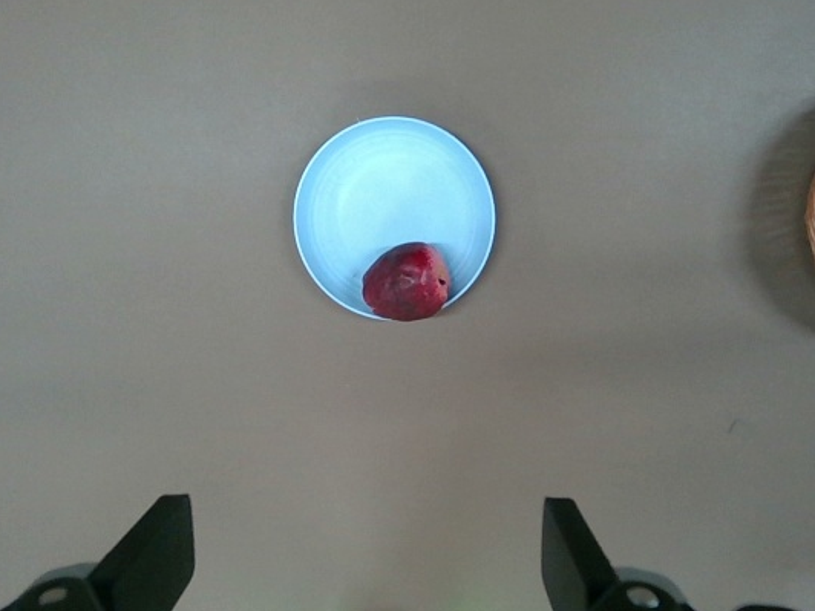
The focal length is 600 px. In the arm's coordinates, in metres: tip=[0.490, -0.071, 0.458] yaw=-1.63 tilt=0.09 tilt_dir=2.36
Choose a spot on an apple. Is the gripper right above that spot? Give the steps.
Apple: at (406, 282)
Going straight down, the gripper lands at: (419, 307)
Gap right in the picture ≈ -0.012 m
Gap up in the picture ≈ 0.023 m
Picture right, in the arm's axes = (cos(yaw), sin(yaw)) = (cos(-1.63), sin(-1.63)) = (-0.059, -0.998)
Picture up, in the arm's axes = (-sin(yaw), cos(yaw)) = (0.998, -0.059)
Move = gap right * picture right + gap up * picture up = -0.012 * (-0.059, -0.998) + 0.023 * (0.998, -0.059) = (0.024, 0.011) m
Target = tip + move = (0.490, -0.071) + (0.024, 0.011) = (0.514, -0.060) m
Distance to move = sqrt(0.024^2 + 0.011^2) = 0.026 m
Lined up (within 0.02 m)? 0.026 >= 0.02, so no
